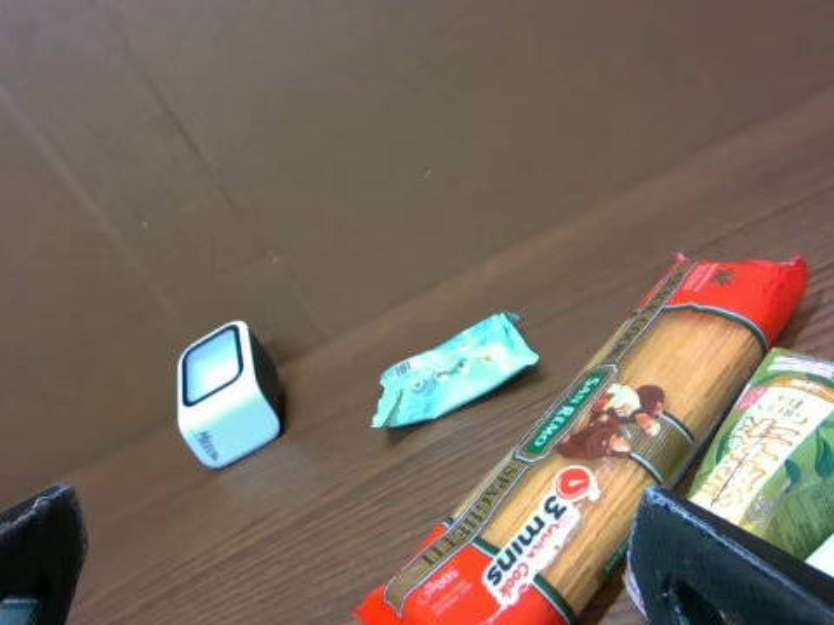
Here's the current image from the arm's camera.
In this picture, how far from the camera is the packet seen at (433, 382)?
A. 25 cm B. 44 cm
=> B
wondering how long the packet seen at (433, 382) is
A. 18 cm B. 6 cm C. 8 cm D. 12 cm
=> D
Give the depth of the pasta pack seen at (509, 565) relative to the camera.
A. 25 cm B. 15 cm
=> A
